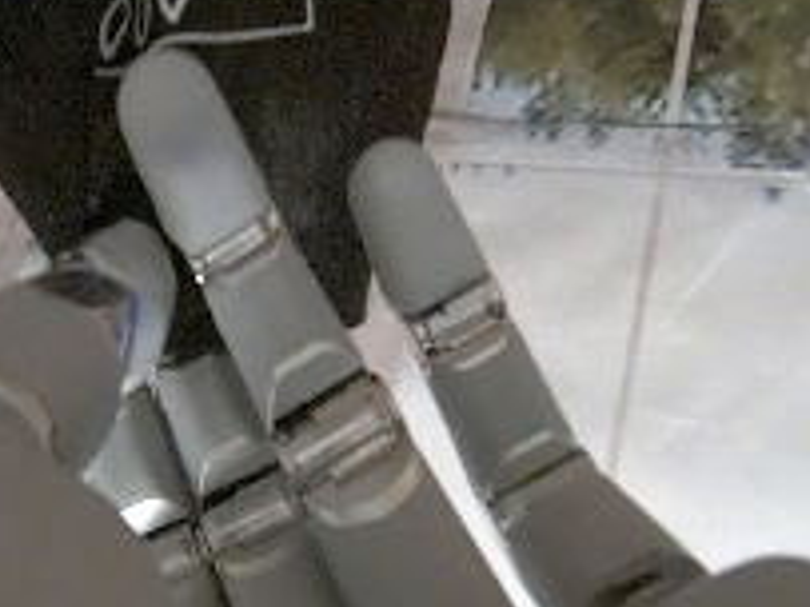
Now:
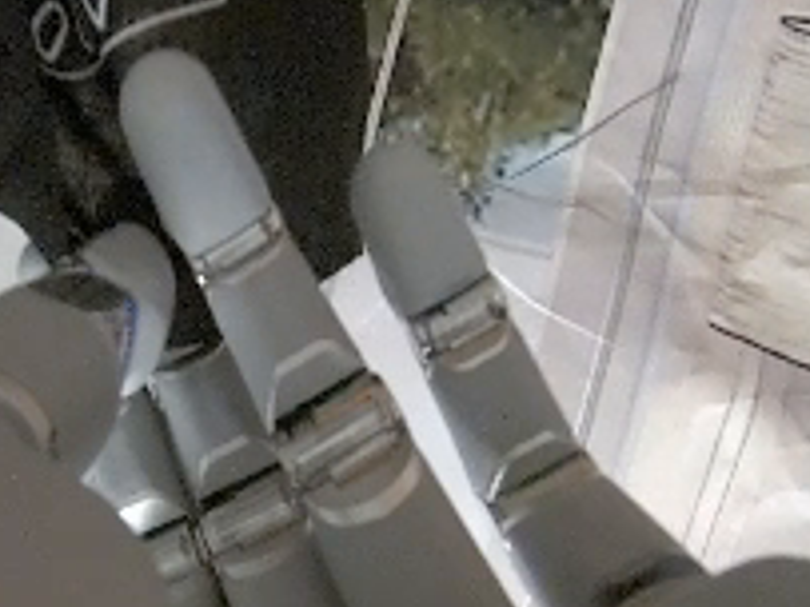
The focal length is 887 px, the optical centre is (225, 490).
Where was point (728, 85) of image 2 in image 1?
out of view
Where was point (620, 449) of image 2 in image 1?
out of view
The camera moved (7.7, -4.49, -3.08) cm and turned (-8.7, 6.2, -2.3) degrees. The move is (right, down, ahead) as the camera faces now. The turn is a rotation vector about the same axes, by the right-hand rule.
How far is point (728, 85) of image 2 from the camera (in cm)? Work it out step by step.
Match in image 1: out of view, so can't triangulate
Depth ≈ 31.6 cm
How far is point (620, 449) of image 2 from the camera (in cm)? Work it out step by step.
Match in image 1: out of view, so can't triangulate
Depth ≈ 31.3 cm
